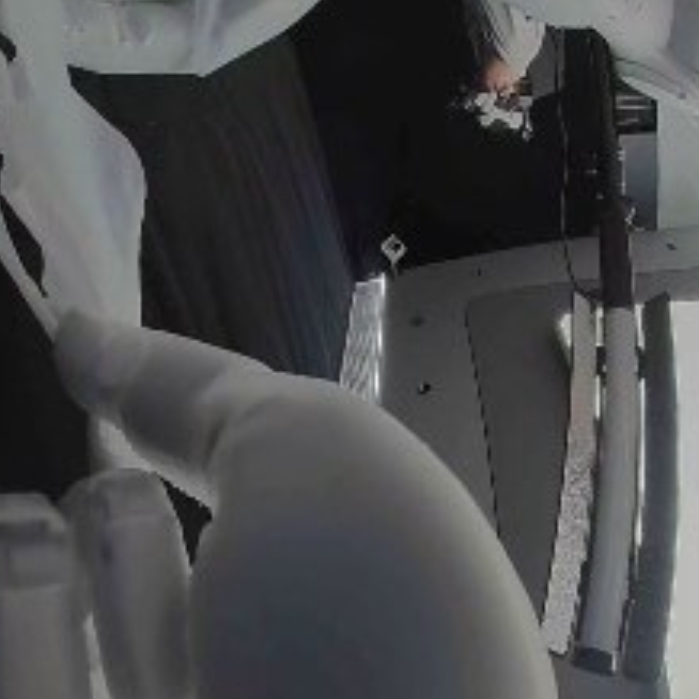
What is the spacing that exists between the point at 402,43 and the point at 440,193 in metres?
0.826

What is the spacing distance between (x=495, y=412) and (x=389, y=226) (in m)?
1.433

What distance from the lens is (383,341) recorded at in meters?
2.661

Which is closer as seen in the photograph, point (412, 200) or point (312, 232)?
point (312, 232)

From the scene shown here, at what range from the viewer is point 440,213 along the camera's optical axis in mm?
3041

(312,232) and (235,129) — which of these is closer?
(235,129)

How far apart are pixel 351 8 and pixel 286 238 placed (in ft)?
4.884

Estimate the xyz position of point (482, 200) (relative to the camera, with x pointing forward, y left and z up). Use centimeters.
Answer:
(298.0, -93.4, 82.0)

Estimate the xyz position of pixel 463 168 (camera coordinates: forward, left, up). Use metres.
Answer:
(2.882, -0.787, 0.962)

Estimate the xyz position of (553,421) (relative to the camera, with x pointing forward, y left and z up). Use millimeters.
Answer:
(1944, -949, -225)

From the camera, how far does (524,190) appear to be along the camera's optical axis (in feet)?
9.550

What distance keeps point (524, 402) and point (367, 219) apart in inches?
60.02

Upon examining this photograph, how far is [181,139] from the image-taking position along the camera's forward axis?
3.428 feet

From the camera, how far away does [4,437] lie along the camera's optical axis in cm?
46.2

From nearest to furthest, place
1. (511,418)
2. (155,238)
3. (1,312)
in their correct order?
(1,312) < (155,238) < (511,418)

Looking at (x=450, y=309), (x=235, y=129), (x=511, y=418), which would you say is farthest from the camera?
(x=450, y=309)

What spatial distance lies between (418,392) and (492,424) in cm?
41.3

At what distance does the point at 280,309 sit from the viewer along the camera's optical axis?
1564mm

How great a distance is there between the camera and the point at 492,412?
206.6cm

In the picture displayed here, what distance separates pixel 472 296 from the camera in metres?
2.806

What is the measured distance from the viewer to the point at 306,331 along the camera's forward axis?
72.46 inches

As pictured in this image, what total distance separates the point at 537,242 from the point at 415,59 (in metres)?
1.289

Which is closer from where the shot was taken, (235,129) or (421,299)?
(235,129)
